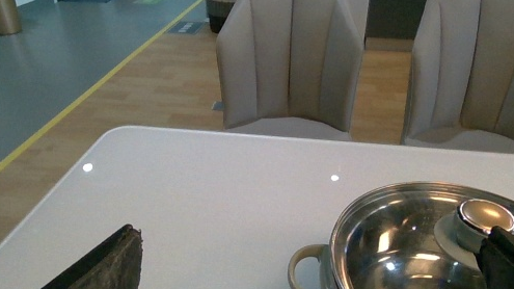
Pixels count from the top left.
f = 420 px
> Ignoring left-right and up-down, how far ahead of the fingers along the approach axis is the round grey knob near (484, 219)?
17.7cm
> left or right for the round grey knob near (484, 219)
Right
